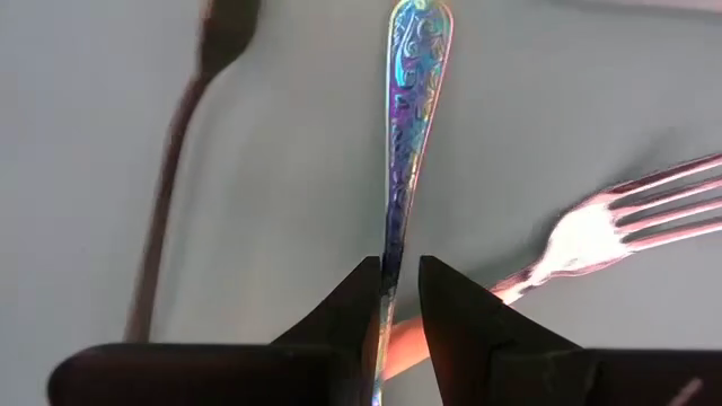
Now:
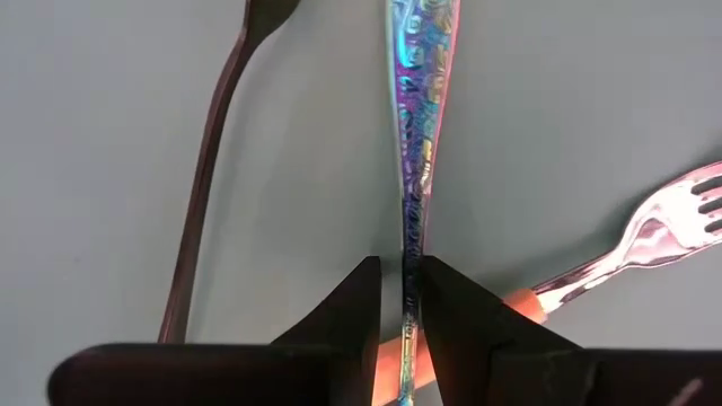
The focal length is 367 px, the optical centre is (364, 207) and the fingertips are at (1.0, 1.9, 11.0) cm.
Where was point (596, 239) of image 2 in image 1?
[524, 250]
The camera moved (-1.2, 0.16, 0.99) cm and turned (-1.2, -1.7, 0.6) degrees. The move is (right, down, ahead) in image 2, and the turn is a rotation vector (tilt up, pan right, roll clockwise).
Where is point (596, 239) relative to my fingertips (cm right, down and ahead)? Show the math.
Same point in image 1: (524, 250)
Lens distortion: small
Corrected for the turn = (524, 250) rotated by (1.2, 1.7, -0.6) degrees = (537, 241)
Shift in x = 537 - 596 = -59 px
Pixels from centre = 537 - 364 = 173 px
Depth = (focal length * move right - pixels from centre * move ahead) / shift = (367 * (-1.2) - 173 * 0.99) / (-59) = (-440.4 - 171.27) / (-59) = -611.67 / (-59) = 10.4 cm
Right of the camera = (x - centre x) * depth / focal length = (596 - 364) * 10.4 / 367 = 6.6 cm
Down from the camera = (y - centre y) * depth / focal length = (239 - 207) * 10.4 / 367 = 0.9 cm
From the fingertips = (right, down, depth) - fingertips = (6.6, 0.9, 10.4) - (1.0, 1.9, 11.0) = (5.6, -1.0, -0.6) cm
Between the fingers? no
